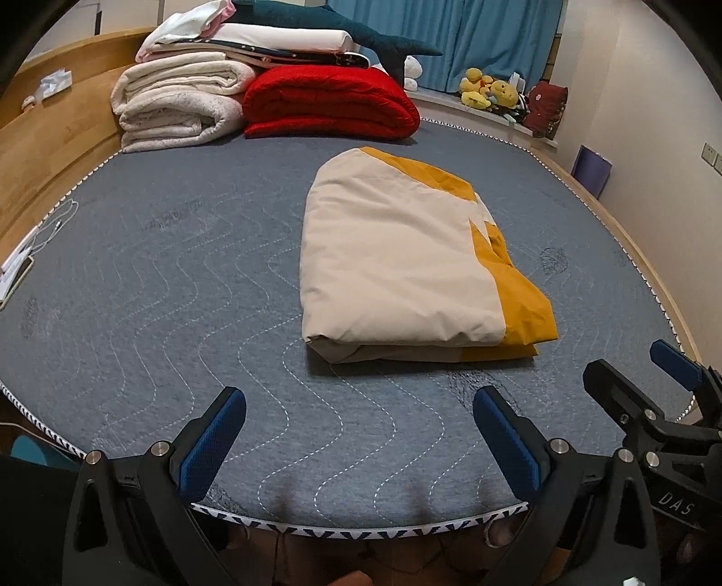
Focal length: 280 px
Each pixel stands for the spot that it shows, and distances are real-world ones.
Operator: How far would I have to move to get from the point at (555, 286) to the point at (288, 121) in a straight line? Reply in plain English.
Robot: The 3D distance between the point at (555, 286) and the point at (288, 121) comes to 90.9 centimeters.
Operator: How far does the red quilt lie from the point of view of this shot? Reply in plain English.
Robot: The red quilt has a depth from the camera of 70.2 centimeters.
Operator: Is the separation between the point at (487, 89) and the camera under 200 centimeters?
Robot: yes
